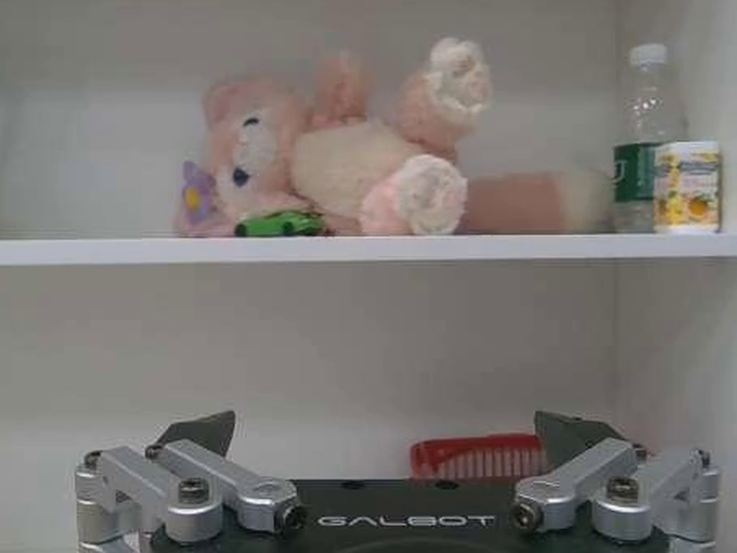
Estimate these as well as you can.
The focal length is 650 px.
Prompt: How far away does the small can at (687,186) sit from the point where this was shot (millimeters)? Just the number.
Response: 552

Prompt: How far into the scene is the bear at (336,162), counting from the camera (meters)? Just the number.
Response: 0.596

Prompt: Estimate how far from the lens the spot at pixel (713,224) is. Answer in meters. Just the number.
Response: 0.554

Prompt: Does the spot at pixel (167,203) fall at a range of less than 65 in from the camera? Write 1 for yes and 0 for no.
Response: 1

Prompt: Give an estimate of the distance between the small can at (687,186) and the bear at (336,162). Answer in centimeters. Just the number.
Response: 30.7

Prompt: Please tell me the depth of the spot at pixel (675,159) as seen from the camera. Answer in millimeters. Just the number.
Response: 553

